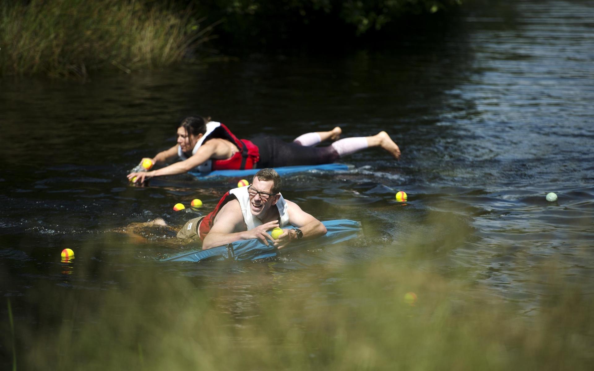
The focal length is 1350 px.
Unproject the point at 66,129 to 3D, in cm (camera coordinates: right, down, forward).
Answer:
(-418, -102, 2434)

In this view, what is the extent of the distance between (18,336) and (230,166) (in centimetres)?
916

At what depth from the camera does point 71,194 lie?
1702 cm

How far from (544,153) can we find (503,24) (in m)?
39.5

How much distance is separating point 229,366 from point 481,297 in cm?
306

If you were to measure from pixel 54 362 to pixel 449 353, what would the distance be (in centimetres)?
256

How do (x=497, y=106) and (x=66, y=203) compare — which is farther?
(x=497, y=106)

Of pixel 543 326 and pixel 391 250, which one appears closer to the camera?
pixel 543 326

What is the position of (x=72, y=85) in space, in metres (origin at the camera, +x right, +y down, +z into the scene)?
(-5.35, -2.38, 32.12)

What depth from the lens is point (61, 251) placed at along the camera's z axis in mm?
13023

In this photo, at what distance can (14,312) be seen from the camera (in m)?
10.3

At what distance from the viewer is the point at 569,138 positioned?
22500mm

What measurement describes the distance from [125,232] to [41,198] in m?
2.62

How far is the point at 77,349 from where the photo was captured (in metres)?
8.98

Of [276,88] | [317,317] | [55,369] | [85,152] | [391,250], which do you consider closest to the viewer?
[55,369]

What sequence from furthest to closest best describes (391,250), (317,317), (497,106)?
1. (497,106)
2. (391,250)
3. (317,317)

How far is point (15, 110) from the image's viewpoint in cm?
2652

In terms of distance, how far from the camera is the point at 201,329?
31.2 ft

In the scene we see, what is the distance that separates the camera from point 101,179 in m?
18.5

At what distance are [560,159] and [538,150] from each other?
1220mm

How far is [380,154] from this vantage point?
71.3ft

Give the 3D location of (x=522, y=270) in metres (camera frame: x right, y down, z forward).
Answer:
(1.97, 0.74, 11.80)
